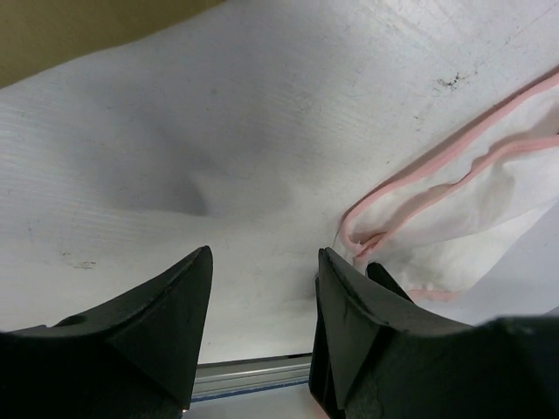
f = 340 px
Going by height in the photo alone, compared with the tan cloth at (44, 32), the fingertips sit lower.
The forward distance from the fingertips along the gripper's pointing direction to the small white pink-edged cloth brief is 2.7 inches.
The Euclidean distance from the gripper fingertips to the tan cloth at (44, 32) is 4.1 inches.
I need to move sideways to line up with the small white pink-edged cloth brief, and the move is 4.7 inches right.
